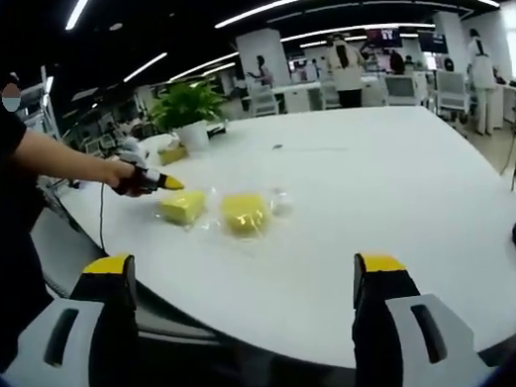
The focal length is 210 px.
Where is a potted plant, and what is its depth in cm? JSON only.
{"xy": [183, 110], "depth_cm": 88.6}
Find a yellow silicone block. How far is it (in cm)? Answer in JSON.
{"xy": [180, 208], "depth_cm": 42.2}
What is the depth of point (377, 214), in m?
0.294
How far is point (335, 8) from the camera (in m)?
3.866
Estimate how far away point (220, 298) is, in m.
0.238
